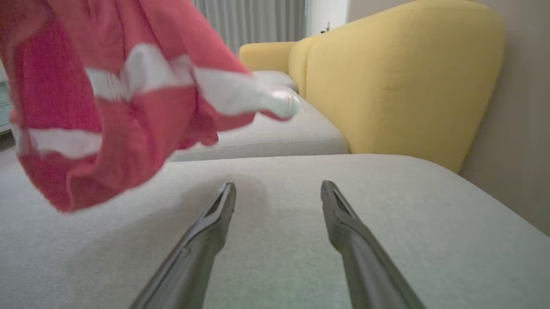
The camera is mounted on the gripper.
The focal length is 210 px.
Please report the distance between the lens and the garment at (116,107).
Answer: 160 mm
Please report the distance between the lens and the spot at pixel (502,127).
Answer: 510 mm
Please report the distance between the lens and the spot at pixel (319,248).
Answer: 224 mm
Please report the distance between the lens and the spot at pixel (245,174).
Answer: 362 mm
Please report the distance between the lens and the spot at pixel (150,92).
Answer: 170 mm
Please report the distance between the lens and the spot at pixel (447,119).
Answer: 531 mm
